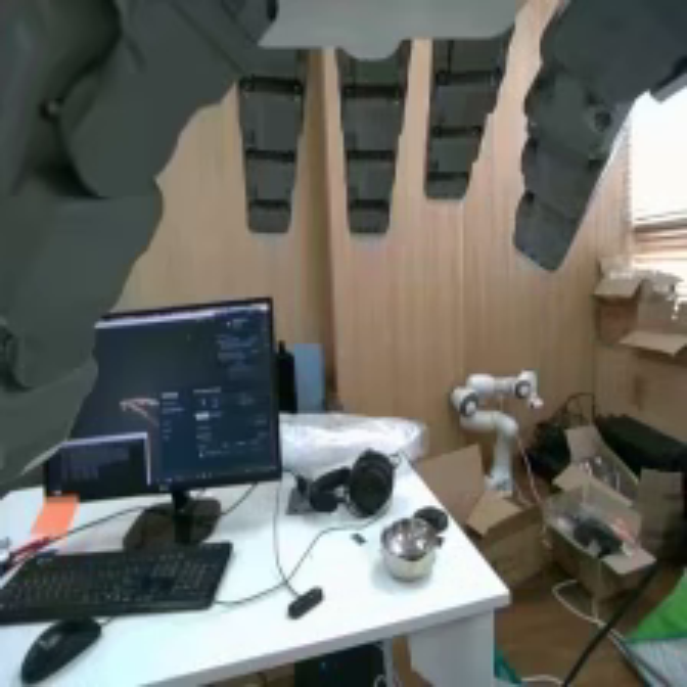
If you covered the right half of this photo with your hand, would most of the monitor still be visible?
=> yes
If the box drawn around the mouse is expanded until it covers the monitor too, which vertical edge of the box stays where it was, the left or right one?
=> left
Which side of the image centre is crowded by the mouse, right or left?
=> left
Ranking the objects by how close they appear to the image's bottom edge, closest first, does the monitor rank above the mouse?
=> no
